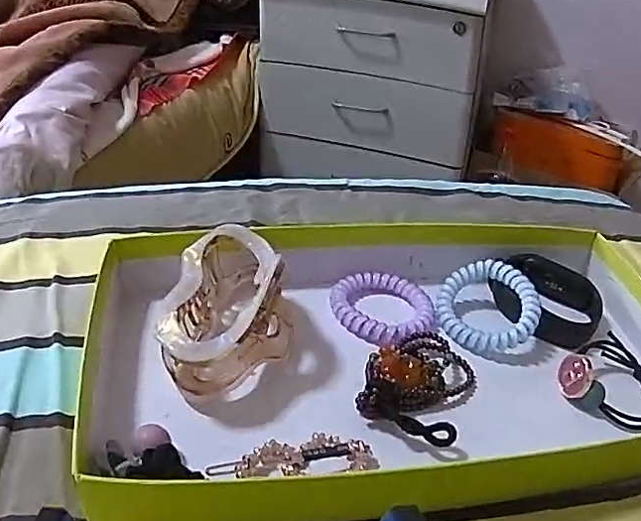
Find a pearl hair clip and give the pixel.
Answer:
(305, 457)

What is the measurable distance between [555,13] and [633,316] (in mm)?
1189

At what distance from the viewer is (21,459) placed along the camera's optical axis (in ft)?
0.668

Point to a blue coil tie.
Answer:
[488, 314]

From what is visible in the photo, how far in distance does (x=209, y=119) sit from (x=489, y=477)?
0.896m

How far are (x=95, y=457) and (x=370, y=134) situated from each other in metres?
0.946

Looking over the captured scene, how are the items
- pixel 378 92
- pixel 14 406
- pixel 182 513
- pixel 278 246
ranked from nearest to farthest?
pixel 182 513 < pixel 14 406 < pixel 278 246 < pixel 378 92

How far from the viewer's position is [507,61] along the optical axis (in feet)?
4.407

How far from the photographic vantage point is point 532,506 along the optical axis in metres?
0.210

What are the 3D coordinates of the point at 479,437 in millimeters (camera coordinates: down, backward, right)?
(70, -237, 67)

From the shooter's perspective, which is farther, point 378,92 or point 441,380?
point 378,92

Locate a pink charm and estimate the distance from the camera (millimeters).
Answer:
[576, 376], 256 millimeters

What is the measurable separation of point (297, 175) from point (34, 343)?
3.040 ft

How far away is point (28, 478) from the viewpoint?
0.197m

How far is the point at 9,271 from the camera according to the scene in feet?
1.016

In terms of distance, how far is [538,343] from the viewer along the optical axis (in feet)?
0.957

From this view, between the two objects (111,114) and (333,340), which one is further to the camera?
(111,114)

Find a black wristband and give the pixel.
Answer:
(558, 299)

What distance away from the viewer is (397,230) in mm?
316

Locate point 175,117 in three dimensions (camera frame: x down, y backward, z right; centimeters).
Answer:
(-23.0, -92.8, -22.2)

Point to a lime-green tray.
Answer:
(394, 492)

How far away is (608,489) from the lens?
21.9cm

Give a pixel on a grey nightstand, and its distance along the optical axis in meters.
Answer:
(369, 75), 1.018 meters
